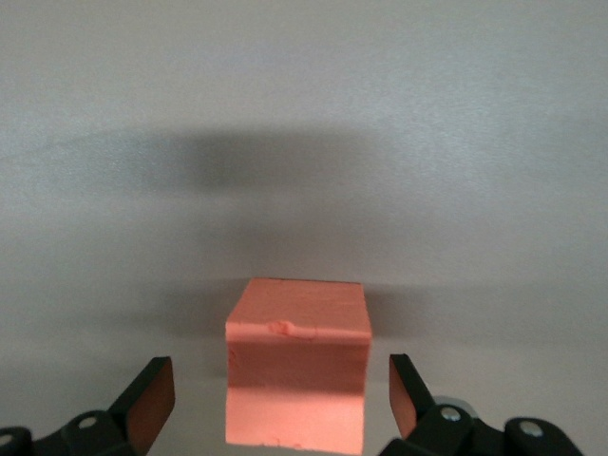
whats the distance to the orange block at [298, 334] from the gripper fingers 1.8 cm.
